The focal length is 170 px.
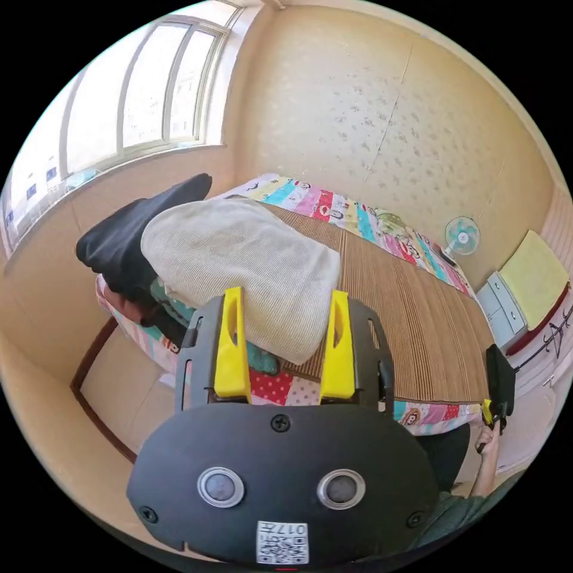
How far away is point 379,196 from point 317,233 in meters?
1.15

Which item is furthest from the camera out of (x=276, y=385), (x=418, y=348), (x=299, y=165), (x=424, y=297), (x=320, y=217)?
(x=299, y=165)

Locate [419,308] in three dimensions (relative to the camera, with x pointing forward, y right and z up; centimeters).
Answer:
(65.9, 61.8, -7.6)

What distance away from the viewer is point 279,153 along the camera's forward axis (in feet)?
4.53

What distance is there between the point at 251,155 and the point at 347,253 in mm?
1614

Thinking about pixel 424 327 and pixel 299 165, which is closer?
pixel 424 327

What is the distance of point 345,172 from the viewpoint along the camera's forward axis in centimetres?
136.3

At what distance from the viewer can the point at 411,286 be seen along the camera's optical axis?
0.77m

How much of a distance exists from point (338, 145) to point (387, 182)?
23.66 inches

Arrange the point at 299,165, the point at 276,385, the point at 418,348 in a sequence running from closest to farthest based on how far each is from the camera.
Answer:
the point at 276,385 < the point at 418,348 < the point at 299,165

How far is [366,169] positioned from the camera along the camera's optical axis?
1.28m

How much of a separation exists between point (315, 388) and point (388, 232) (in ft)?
4.32

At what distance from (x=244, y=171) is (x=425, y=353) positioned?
2.21 metres

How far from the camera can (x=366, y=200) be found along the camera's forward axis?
1484 millimetres

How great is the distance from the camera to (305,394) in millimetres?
369

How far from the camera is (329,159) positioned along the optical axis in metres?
1.32

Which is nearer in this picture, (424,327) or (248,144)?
(424,327)

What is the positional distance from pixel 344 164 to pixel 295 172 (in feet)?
1.67

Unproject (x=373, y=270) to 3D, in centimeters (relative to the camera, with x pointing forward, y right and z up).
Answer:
(76.2, 41.4, 10.9)

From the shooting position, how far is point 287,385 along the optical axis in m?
0.37

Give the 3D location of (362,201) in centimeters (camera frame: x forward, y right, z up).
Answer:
(150.1, 75.0, 94.9)

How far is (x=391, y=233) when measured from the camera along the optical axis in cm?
118.8

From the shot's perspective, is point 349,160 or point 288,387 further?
point 349,160
